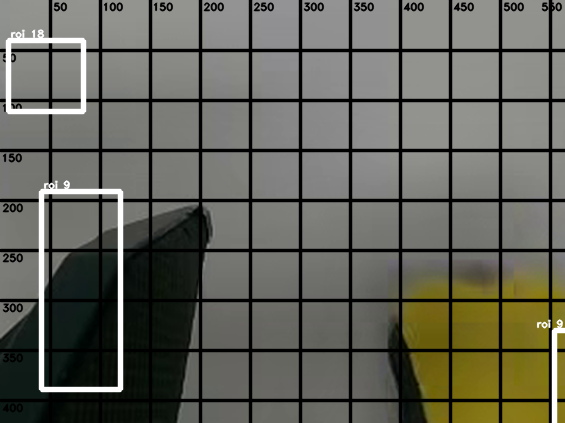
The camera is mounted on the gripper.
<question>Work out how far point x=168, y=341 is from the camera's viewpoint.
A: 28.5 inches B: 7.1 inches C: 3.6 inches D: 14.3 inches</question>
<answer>C</answer>
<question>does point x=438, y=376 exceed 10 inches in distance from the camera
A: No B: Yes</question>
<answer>A</answer>
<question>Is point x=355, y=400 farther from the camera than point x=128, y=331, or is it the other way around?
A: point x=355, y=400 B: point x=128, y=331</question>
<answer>A</answer>
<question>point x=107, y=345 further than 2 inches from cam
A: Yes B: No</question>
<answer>A</answer>
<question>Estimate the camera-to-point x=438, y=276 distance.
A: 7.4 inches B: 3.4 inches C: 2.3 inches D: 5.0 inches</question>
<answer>A</answer>
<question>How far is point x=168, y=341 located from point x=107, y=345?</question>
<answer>0.7 inches</answer>
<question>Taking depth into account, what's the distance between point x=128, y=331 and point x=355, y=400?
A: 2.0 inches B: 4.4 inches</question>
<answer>B</answer>
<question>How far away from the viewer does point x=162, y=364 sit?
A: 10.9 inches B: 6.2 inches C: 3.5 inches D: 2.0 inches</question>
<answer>C</answer>
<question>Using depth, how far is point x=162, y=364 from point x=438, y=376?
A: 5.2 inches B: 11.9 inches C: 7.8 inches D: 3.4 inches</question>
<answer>D</answer>
